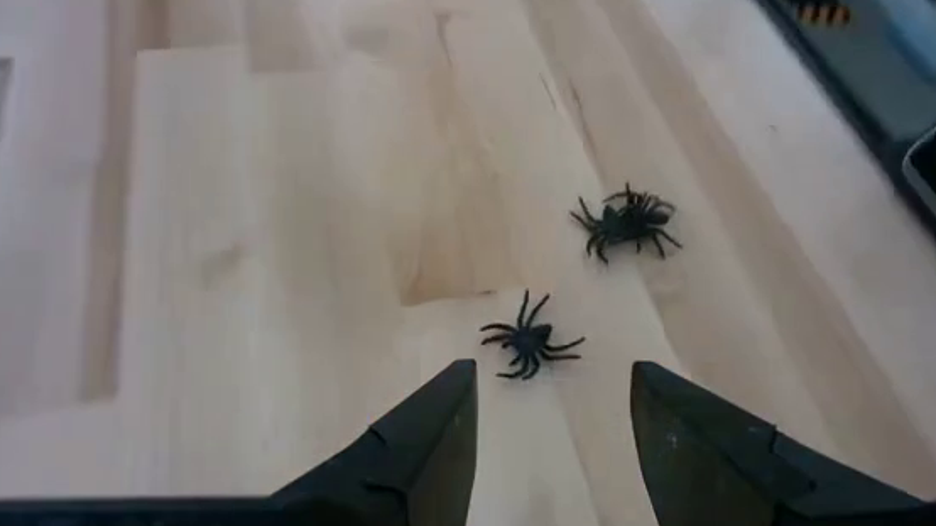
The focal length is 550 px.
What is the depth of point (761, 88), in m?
0.27
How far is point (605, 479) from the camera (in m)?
0.17
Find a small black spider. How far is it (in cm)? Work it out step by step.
Location: (631, 224)
Edge pixels: (586, 231), (671, 216)
Size in pixels = √((671 - 586)² + (231 - 216)²) = 86 px
Physical size ≈ 3.6 cm
Distance = focal length · physical size / size in pixels = 550 · 3.6 / 86 = 23.0 cm
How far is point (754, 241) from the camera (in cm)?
22.3
